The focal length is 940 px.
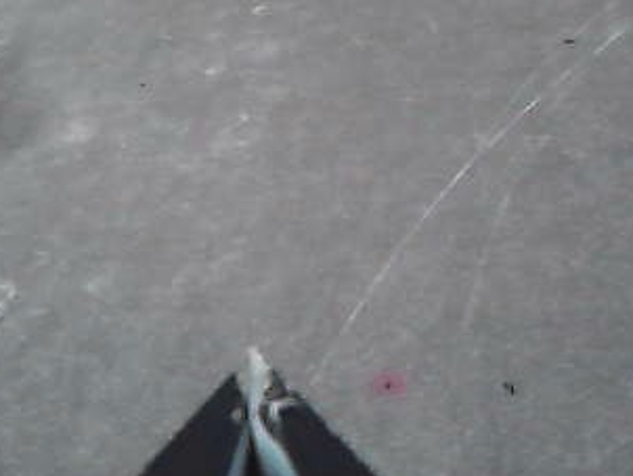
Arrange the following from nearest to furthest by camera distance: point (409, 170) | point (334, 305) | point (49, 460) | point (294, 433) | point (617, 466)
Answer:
point (294, 433)
point (617, 466)
point (49, 460)
point (334, 305)
point (409, 170)

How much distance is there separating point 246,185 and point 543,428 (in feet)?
0.597

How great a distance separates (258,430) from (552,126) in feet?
1.115

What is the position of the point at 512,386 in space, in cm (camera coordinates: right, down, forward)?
(6.0, 4.6, 29.8)

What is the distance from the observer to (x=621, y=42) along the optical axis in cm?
48.2

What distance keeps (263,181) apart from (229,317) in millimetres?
93

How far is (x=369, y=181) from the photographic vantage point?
404 mm

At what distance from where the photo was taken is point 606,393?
0.292m

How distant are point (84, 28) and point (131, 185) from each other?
0.710ft

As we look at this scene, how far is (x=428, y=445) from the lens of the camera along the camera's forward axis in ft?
0.925

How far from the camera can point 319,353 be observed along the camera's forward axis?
1.051 ft

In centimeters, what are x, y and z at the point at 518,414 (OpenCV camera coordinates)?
(6.0, 5.3, 28.8)

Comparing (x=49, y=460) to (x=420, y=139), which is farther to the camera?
(x=420, y=139)

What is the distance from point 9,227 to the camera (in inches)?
16.07

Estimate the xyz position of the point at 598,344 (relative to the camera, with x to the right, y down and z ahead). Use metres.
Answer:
(0.089, 0.034, 0.308)

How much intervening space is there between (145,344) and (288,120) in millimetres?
165

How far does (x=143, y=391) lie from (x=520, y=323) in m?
0.128

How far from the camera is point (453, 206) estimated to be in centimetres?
38.1

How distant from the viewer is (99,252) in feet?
1.262

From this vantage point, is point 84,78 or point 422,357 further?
point 84,78

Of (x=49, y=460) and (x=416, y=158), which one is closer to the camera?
(x=49, y=460)

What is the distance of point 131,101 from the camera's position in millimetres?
501

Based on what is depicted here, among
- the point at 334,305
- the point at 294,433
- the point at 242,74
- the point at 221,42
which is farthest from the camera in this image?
the point at 221,42
